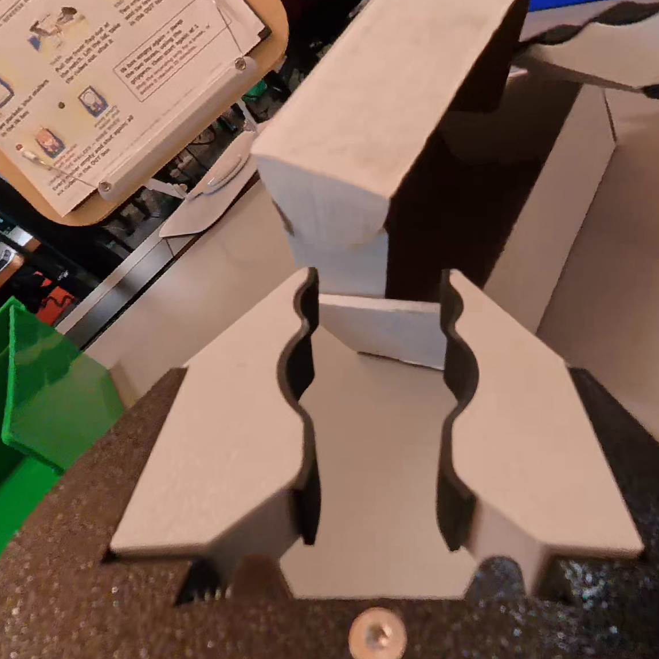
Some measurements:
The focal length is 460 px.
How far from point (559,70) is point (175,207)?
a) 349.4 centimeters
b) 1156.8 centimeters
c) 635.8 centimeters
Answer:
a
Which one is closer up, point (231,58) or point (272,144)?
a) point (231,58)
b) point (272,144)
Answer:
b
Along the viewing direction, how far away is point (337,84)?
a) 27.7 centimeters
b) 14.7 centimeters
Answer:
b
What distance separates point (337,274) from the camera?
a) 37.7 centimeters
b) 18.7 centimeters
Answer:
b
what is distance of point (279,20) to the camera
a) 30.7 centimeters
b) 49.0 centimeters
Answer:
b
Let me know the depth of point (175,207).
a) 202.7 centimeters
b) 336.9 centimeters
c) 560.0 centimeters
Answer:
b
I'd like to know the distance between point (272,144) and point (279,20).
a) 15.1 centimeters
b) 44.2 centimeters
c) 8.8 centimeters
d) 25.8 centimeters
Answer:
b
